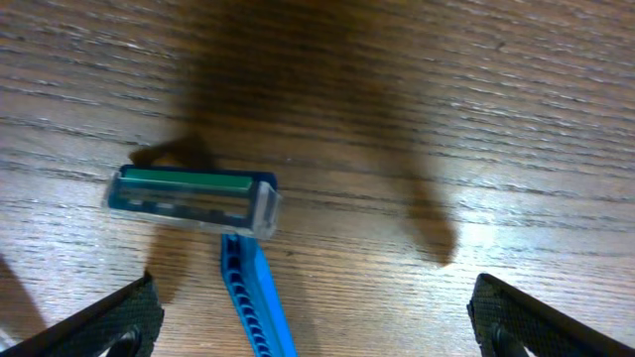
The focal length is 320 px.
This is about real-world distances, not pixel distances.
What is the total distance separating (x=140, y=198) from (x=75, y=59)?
0.03 metres

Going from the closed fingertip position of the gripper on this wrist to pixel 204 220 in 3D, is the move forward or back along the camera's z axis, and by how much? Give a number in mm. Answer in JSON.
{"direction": "back", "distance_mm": 34}

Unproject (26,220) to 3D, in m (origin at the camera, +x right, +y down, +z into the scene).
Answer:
(-0.074, 0.010, 0.081)

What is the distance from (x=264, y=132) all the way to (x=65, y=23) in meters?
0.04

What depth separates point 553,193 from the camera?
0.300 feet

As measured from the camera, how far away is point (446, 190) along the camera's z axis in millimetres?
88

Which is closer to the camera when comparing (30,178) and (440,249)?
(30,178)

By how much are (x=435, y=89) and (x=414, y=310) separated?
0.246 ft

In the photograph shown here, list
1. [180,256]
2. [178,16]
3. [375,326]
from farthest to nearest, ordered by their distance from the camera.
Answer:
[375,326] → [180,256] → [178,16]

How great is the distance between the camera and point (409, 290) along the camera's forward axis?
105 millimetres

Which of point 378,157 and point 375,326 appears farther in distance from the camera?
point 375,326

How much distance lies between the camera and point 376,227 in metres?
0.09

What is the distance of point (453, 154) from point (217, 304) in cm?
8.2

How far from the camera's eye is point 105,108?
7.0 cm

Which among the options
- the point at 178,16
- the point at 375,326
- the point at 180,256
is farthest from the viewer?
the point at 375,326

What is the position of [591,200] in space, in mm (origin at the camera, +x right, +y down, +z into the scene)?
(81, 6, 94)

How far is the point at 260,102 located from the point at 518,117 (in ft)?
0.21

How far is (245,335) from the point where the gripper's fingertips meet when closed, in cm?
3.3

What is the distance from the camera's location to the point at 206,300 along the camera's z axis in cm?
9.9

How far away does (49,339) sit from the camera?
6.1 cm

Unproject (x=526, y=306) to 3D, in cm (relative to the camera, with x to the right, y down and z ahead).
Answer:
(4.7, 2.9, 7.2)

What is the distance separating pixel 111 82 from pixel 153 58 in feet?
0.04

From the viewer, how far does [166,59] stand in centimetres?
6.6

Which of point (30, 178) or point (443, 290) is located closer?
point (30, 178)

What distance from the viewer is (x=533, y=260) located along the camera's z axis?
10.3 centimetres

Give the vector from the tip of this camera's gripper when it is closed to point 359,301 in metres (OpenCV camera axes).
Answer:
(0.014, 0.006, 0.010)

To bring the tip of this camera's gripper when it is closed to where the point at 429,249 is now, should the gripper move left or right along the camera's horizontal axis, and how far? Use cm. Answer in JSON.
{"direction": "right", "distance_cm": 3.4}
